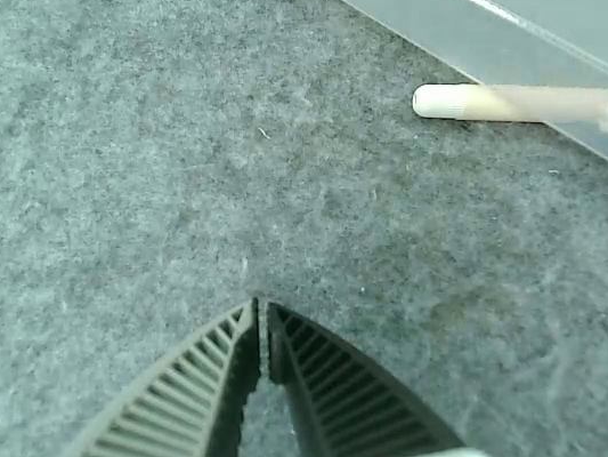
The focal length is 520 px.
How far off is pixel (315, 267) from whoever took this picture? Reply in plain English. Answer: Around 15.7cm.
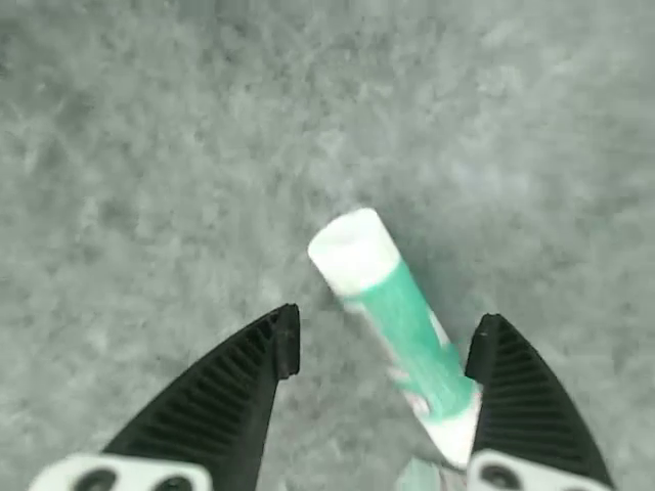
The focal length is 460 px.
How far off is pixel (548, 297) from whoever took this picture? Reply in plain English. Answer: Around 14.4cm.
